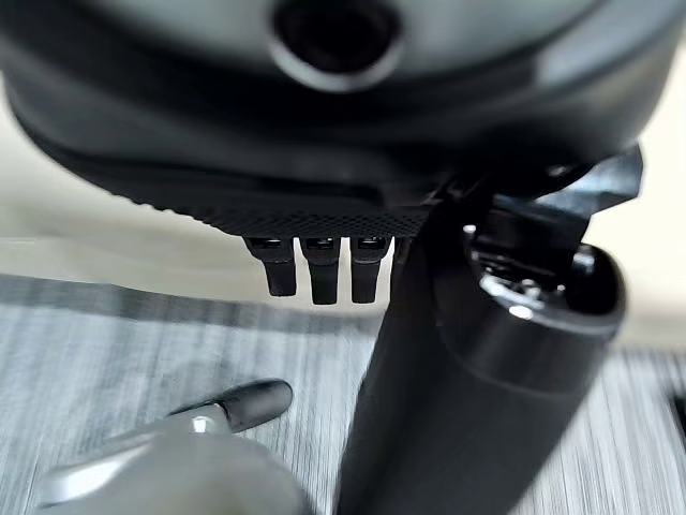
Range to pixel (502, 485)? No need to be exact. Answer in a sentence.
Seen from the camera, pixel (502, 485) lies at a depth of 7 centimeters.

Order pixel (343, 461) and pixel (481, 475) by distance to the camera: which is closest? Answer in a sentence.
Between pixel (343, 461) and pixel (481, 475), the lens is nearest to pixel (481, 475).

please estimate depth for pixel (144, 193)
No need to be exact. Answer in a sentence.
Pixel (144, 193) is at a depth of 7 centimeters.

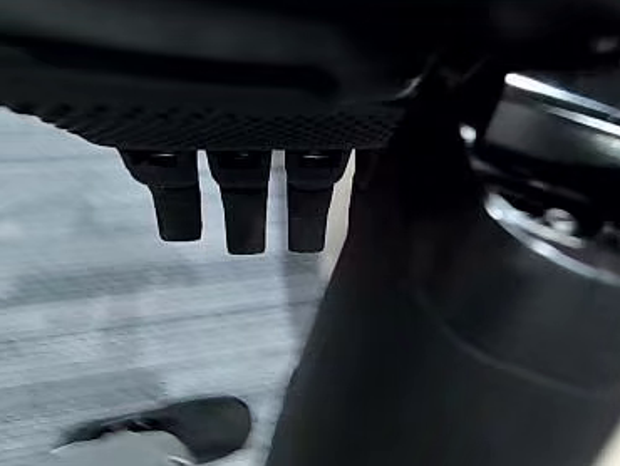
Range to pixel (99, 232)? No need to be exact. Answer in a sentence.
Seen from the camera, pixel (99, 232) lies at a depth of 59 centimeters.

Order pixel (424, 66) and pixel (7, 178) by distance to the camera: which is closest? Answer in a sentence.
Between pixel (424, 66) and pixel (7, 178), the lens is nearest to pixel (424, 66).

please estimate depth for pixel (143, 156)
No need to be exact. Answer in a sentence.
Pixel (143, 156) is at a depth of 12 centimeters.

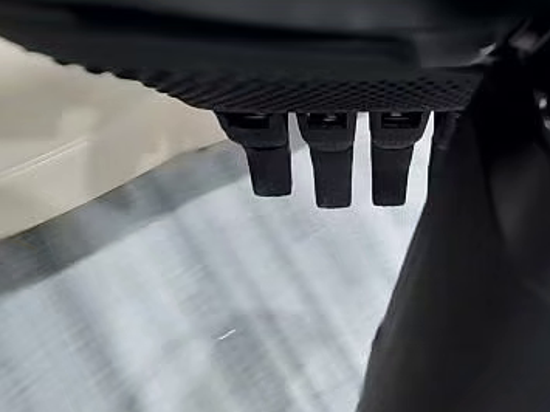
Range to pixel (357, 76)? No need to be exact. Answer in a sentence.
Seen from the camera, pixel (357, 76) lies at a depth of 7 centimeters.

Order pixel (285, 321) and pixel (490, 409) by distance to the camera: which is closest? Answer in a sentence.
Between pixel (285, 321) and pixel (490, 409), the lens is nearest to pixel (490, 409).

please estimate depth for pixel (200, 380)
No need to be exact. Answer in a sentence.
Pixel (200, 380) is at a depth of 61 centimeters.

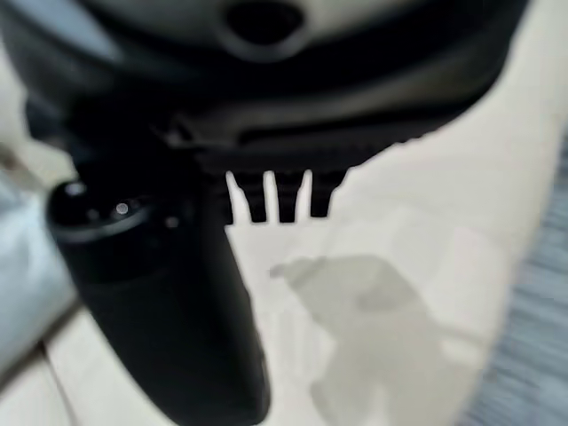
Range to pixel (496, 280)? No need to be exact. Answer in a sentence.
Seen from the camera, pixel (496, 280) lies at a depth of 25 centimeters.

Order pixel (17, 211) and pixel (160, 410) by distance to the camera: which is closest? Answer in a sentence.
Between pixel (17, 211) and pixel (160, 410), the lens is nearest to pixel (160, 410).

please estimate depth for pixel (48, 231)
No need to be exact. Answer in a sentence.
Pixel (48, 231) is at a depth of 6 centimeters.

